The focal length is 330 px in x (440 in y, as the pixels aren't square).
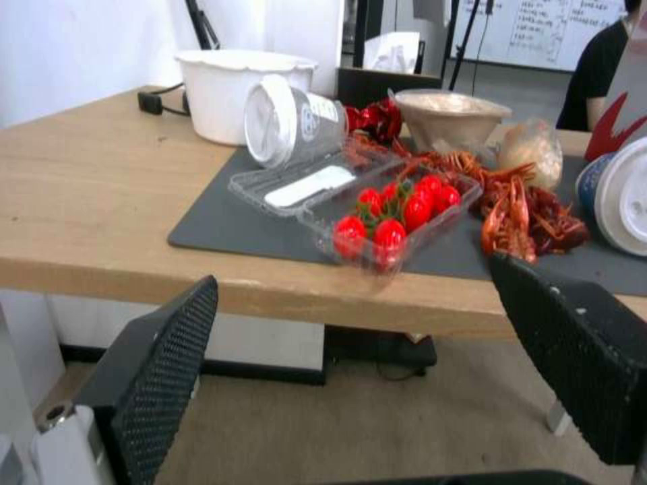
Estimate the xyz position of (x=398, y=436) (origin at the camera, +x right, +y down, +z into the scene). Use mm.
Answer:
(227, 441, 1020)

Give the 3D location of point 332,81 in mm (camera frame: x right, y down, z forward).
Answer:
(15, -294, 765)

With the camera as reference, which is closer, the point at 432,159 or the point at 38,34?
the point at 432,159

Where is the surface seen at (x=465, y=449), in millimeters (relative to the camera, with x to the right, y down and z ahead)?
(431, 466, 1009)

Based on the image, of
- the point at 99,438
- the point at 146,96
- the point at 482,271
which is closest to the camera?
the point at 99,438

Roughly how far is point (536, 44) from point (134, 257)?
2.85 metres

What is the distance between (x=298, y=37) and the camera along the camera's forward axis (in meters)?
0.73

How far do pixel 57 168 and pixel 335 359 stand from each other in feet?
3.28

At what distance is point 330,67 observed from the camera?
0.75 metres

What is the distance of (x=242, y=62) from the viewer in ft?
1.94

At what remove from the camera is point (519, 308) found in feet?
0.33

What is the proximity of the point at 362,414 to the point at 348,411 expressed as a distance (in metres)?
0.05

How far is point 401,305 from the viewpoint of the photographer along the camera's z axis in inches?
9.36

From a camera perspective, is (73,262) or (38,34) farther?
(38,34)

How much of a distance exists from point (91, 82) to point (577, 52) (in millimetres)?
2915

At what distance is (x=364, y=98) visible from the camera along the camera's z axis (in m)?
0.70

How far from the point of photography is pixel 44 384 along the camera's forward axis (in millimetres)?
1014

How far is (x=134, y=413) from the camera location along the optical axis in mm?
72

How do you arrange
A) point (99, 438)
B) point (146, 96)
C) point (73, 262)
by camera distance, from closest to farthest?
1. point (99, 438)
2. point (73, 262)
3. point (146, 96)

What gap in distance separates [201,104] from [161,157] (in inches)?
3.35

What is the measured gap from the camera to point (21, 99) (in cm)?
81.5

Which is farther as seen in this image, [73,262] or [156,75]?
[156,75]

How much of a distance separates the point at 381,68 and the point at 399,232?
55.3 cm
